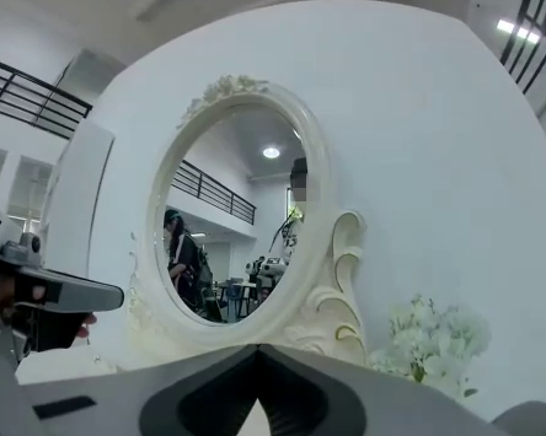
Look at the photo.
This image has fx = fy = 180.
Which is closer to where the photo was taken from, point <162, 152> or point <153, 328>?
=> Point <153, 328>
which one is more distant point <256, 330> or point <218, 231>
=> Point <218, 231>
Determine whether point <128, 272> or point <403, 124> is closer to the camera.
=> Point <403, 124>
Checking: how far is point <407, 182> from my camera right now? Give it in inches.
=> Approx. 11.5 inches
Give the 3D distance separating point <218, 231> and point <128, 272>. Give it in inches.
=> Approx. 14.1 inches
